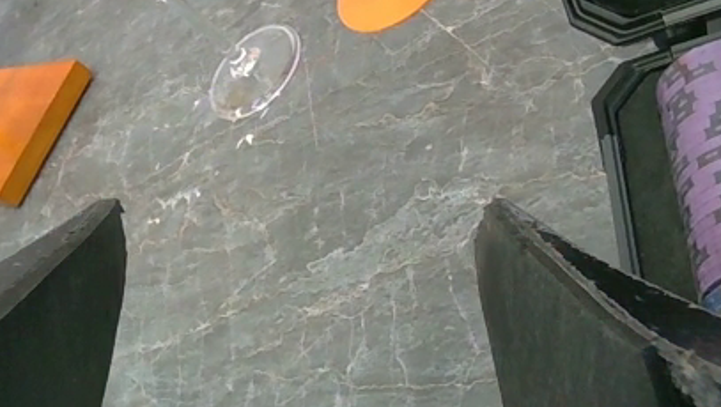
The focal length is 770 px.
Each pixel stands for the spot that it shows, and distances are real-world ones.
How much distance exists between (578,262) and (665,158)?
4.89 inches

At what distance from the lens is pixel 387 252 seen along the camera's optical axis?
0.330m

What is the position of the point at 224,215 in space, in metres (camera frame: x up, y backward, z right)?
(-0.006, -0.404, -0.073)

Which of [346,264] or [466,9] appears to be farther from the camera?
[466,9]

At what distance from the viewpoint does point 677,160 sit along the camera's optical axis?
0.211m

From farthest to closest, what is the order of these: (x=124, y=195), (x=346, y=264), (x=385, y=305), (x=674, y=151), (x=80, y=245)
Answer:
1. (x=124, y=195)
2. (x=346, y=264)
3. (x=385, y=305)
4. (x=674, y=151)
5. (x=80, y=245)

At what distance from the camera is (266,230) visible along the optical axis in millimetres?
380

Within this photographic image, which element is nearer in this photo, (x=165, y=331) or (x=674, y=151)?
(x=674, y=151)

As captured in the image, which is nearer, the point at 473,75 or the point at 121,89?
the point at 473,75

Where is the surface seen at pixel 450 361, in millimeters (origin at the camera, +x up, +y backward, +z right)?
(-57, -289, 32)

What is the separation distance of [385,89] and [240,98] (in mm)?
108

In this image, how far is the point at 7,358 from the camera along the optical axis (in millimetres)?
89

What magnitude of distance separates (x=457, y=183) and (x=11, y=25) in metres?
0.610

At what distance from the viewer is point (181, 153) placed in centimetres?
45.5

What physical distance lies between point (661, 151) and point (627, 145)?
0.010 meters

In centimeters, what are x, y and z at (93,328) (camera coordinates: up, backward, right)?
(-2.0, -12.3, -4.3)

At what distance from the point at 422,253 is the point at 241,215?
0.117 m

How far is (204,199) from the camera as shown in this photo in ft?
1.380

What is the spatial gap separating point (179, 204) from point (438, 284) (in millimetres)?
184

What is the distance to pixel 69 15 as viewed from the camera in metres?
0.672

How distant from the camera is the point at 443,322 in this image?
0.298 m

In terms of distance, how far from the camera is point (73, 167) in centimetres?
52.5

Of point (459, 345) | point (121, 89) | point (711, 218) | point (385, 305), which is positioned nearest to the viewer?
point (711, 218)
